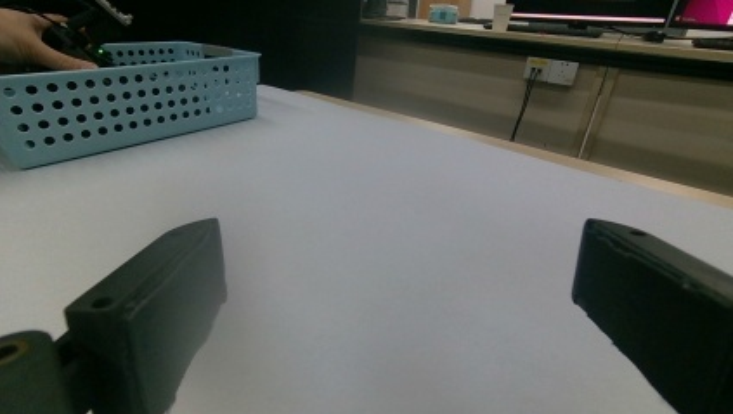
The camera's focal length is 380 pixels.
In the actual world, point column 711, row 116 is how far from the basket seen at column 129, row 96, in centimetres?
150.0 centimetres.
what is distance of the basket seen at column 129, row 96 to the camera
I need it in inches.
15.3 inches.
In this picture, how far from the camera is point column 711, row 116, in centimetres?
113.7 centimetres.
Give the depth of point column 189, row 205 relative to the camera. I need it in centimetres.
30.7 centimetres.
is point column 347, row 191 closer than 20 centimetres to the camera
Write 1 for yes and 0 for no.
0
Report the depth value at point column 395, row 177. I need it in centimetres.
37.1 centimetres.
